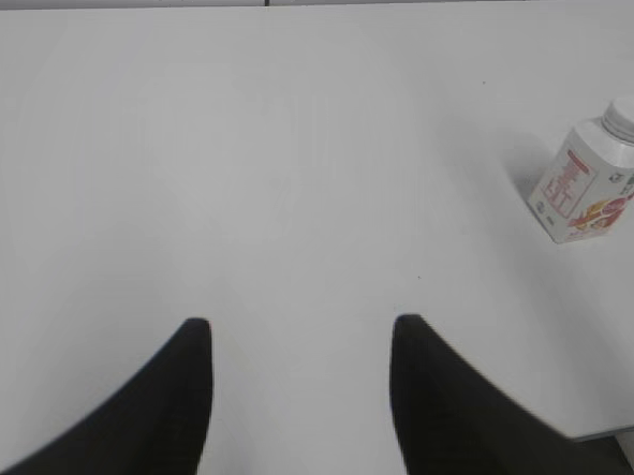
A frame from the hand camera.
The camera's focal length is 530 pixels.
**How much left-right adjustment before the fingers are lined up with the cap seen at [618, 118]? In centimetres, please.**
right by 23.6 centimeters

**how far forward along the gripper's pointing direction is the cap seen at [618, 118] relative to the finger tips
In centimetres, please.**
28.9 centimeters

